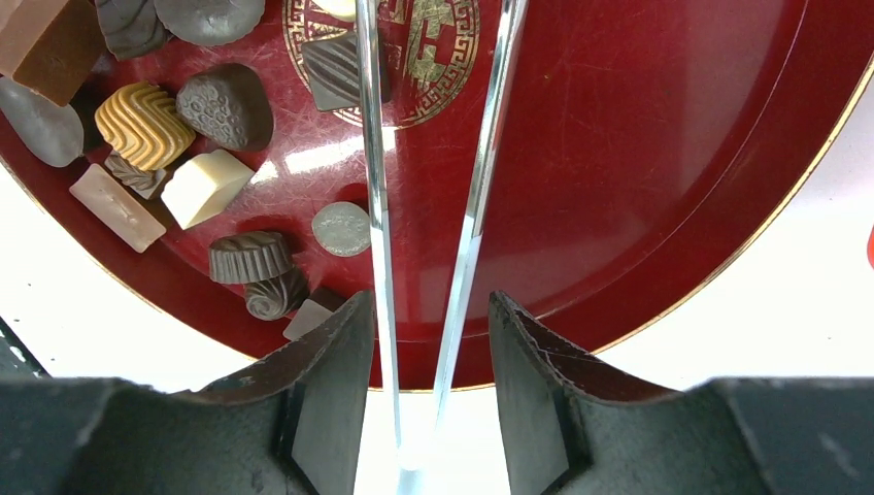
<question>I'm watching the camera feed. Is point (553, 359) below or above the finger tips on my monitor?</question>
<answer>Below</answer>
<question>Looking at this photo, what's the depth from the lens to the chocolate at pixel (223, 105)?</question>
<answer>~6.2 inches</answer>
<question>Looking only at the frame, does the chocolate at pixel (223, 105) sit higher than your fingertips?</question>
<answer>Yes</answer>
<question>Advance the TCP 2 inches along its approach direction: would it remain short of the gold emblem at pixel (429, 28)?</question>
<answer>Yes</answer>
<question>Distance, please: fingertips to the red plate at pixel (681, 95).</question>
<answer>~4.6 inches</answer>
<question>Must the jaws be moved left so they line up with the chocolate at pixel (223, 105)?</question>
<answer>Yes</answer>
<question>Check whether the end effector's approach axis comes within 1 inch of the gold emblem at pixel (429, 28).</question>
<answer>No</answer>
